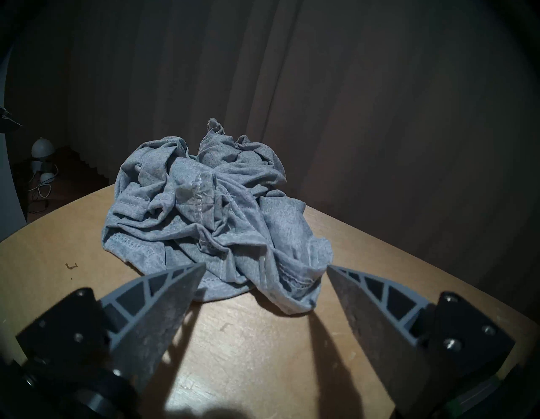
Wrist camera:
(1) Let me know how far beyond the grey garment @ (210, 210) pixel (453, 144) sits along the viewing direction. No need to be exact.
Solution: 434 mm.
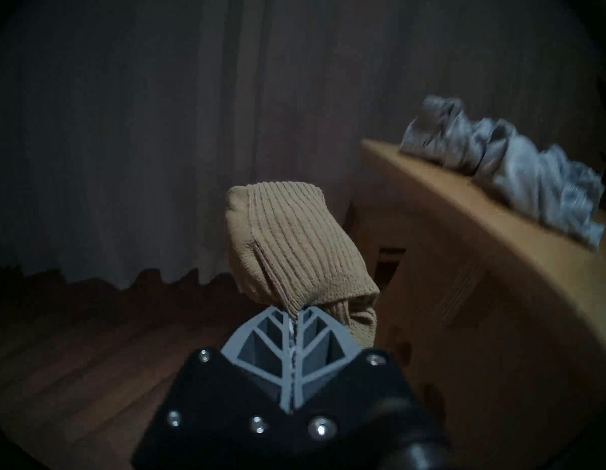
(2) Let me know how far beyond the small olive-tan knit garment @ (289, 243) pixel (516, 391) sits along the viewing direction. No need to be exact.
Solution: 23 mm.
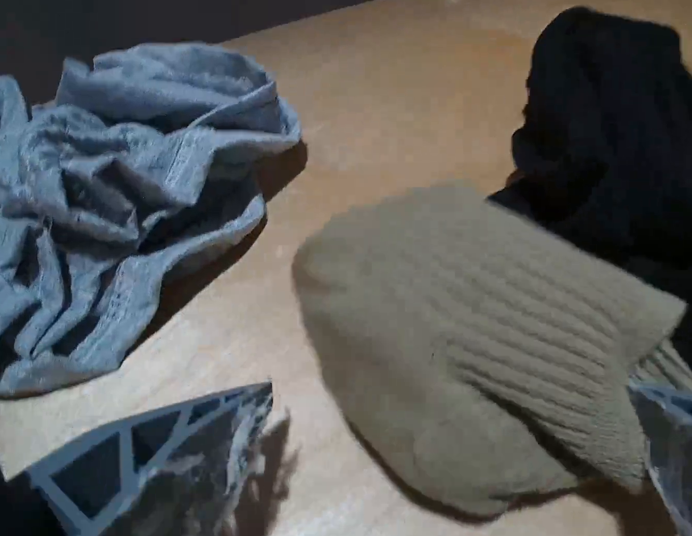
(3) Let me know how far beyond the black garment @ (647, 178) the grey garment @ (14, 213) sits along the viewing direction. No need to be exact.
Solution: 35 mm.
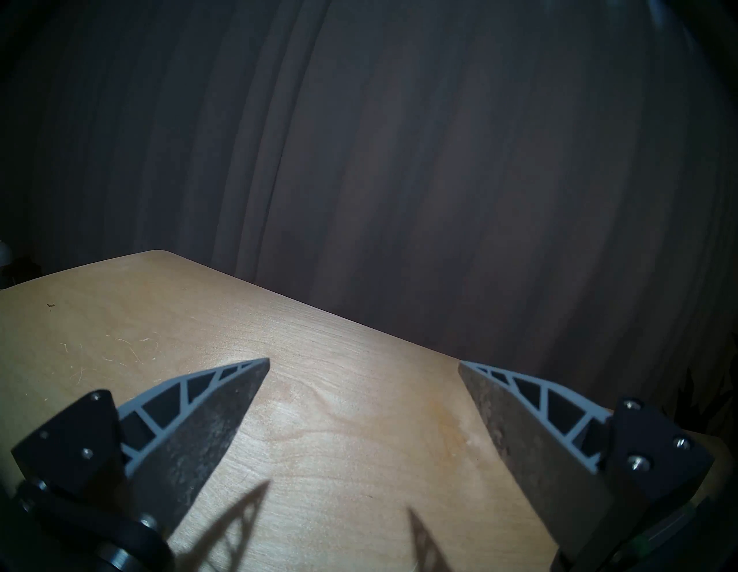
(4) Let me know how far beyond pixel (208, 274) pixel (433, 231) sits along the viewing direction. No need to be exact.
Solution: 492 mm.
